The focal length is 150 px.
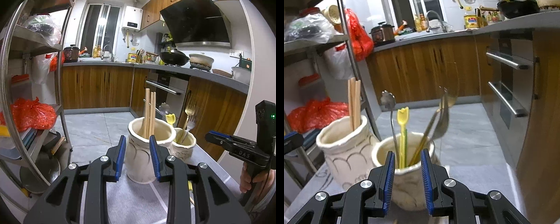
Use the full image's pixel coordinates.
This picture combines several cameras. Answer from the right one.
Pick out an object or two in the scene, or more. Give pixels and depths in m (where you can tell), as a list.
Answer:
- slim spoon (390,113)
- smaller pot (408,191): 0.159 m

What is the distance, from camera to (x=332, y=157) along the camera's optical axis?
0.163 m

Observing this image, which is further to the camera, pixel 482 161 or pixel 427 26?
pixel 427 26

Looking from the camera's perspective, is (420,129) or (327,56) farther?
(420,129)

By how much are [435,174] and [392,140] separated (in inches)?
5.25

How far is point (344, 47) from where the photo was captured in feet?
2.942

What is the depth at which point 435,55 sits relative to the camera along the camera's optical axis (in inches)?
57.73

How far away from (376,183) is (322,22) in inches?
28.83

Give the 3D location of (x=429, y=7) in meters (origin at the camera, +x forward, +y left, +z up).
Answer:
(1.789, -0.144, 1.501)

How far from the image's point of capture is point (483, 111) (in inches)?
57.53

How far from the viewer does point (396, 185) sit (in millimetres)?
160

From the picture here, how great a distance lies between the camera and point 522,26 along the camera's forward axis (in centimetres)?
37.5

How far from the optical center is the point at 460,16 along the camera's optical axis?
166.8 centimetres

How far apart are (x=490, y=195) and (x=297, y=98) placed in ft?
3.410

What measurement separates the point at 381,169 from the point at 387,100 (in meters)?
0.136

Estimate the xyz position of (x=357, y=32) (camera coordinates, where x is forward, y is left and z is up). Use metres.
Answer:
(1.226, 0.611, 0.788)

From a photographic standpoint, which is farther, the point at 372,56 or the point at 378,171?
the point at 372,56

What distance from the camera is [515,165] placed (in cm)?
64.9
